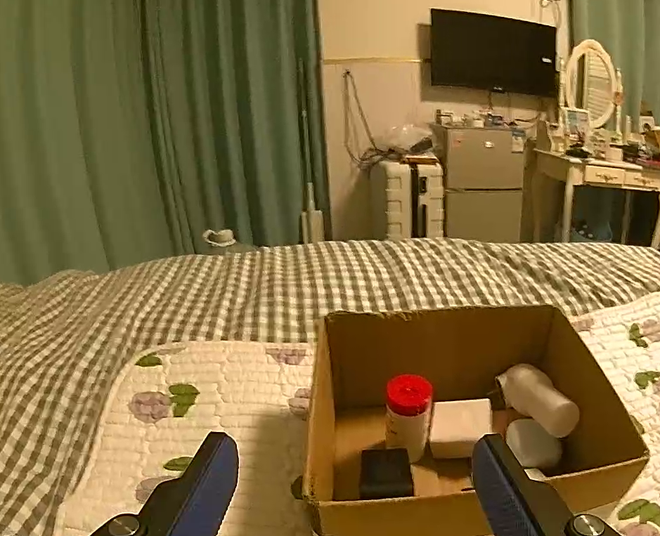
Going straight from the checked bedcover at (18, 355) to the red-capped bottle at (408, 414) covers 18.1 inches.
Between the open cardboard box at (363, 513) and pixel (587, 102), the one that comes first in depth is the open cardboard box at (363, 513).
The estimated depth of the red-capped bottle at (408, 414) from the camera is 12.2 inches.
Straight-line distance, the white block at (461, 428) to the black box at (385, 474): 3.7 inches.
